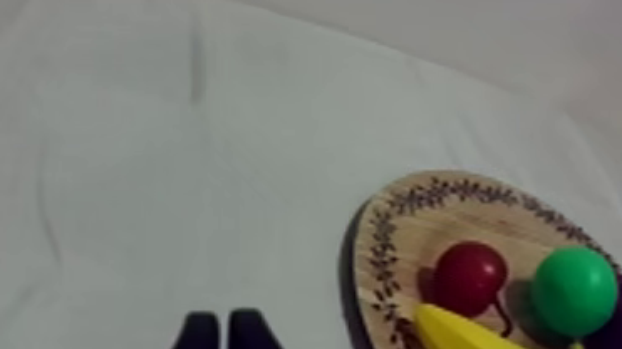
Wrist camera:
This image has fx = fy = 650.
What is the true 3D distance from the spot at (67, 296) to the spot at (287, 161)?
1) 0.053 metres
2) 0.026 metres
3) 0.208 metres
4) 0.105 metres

3

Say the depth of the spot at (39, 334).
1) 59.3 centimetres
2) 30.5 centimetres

2

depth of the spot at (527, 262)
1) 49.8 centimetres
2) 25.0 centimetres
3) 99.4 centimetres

1

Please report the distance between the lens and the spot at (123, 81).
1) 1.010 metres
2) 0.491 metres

2

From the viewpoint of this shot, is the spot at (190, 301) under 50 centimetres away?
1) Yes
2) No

1

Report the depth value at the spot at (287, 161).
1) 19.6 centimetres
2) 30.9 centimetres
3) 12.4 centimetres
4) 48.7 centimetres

4

